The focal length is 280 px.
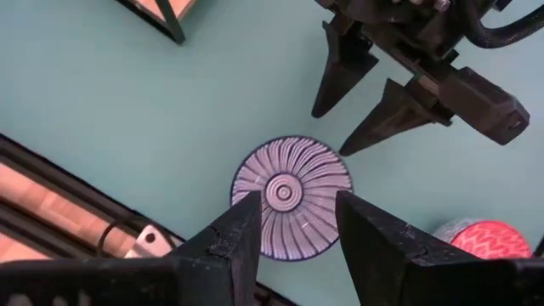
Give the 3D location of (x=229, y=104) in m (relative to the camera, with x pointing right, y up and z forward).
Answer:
(-0.048, 0.054, 0.296)

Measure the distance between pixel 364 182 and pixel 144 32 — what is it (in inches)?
11.48

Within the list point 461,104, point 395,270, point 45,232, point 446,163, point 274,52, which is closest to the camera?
point 395,270

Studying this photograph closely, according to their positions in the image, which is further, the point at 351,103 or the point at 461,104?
the point at 351,103

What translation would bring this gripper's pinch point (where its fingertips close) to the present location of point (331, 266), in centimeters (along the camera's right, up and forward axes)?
(5.7, -11.2, 21.4)

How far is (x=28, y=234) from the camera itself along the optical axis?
0.771 ft

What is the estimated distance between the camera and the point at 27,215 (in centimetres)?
24.1

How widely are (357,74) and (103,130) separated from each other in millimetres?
249

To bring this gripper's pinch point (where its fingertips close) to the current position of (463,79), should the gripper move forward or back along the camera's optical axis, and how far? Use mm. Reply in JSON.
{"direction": "forward", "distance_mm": 45}

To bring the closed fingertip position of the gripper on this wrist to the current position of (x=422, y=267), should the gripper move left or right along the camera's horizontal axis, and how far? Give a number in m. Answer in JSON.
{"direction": "right", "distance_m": 0.020}

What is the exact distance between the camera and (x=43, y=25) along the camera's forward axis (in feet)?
0.822

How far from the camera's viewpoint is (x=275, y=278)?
30.8cm

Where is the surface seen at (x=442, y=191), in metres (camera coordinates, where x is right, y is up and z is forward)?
(0.218, -0.047, 0.355)

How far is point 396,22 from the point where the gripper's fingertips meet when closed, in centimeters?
13.7

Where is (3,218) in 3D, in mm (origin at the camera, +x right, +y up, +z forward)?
(-229, -53, 231)

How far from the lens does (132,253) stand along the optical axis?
0.814 ft

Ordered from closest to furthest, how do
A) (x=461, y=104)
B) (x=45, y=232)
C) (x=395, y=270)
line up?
1. (x=395, y=270)
2. (x=461, y=104)
3. (x=45, y=232)

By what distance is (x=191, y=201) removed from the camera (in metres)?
0.287

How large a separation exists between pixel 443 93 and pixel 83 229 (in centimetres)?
30.6

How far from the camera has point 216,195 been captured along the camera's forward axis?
29.3cm

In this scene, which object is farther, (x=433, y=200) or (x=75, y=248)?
(x=433, y=200)

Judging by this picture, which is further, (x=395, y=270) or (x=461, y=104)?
(x=461, y=104)

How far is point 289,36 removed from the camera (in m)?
0.311

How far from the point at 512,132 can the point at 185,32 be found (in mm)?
288

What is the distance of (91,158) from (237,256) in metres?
0.263

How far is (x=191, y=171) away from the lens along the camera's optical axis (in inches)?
11.31

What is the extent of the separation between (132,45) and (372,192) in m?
0.310
